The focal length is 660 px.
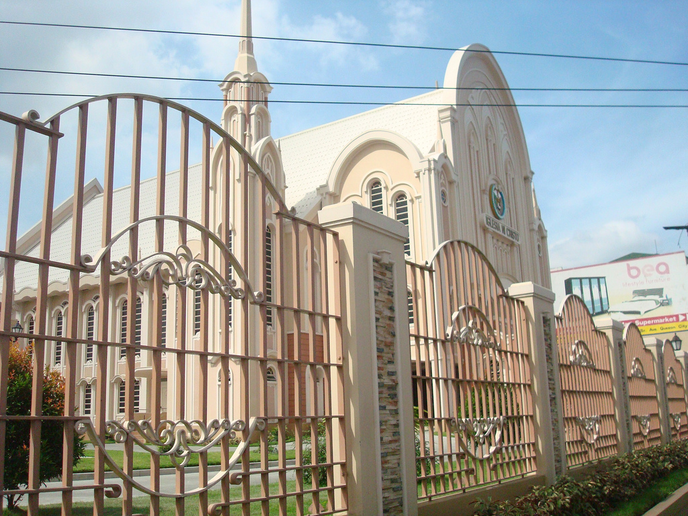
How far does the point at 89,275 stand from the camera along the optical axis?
23.6 m

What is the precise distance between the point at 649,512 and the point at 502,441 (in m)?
2.18

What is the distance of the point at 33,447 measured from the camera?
3678 mm

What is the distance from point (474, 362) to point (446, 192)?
17926 millimetres

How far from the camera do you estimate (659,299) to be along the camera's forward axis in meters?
55.8

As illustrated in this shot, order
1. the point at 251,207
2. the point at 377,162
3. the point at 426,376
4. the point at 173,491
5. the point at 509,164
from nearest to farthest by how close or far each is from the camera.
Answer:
the point at 426,376 < the point at 173,491 < the point at 251,207 < the point at 377,162 < the point at 509,164

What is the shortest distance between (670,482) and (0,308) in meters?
11.6

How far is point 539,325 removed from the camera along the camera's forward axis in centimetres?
1037

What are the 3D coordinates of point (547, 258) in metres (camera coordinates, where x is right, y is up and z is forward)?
(10.91, -0.02, 35.59)

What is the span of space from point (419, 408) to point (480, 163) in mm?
23538

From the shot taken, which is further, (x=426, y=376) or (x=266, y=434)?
(x=426, y=376)

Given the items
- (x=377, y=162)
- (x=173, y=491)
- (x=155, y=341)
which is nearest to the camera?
(x=155, y=341)

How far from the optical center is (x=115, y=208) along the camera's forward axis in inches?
1191

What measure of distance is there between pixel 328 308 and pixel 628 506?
19.8 feet

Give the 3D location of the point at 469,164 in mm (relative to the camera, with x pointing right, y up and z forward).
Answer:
(5264, 3937, 27844)

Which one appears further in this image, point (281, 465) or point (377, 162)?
point (377, 162)

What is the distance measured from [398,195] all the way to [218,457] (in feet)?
46.0

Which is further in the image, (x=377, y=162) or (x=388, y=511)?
(x=377, y=162)

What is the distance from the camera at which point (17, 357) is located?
29.5 feet

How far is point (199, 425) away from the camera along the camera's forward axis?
4676mm

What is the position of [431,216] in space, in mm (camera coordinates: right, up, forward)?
(3216, 1552, 24500)

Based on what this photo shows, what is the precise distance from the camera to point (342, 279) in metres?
6.10

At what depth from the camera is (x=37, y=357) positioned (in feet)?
12.4
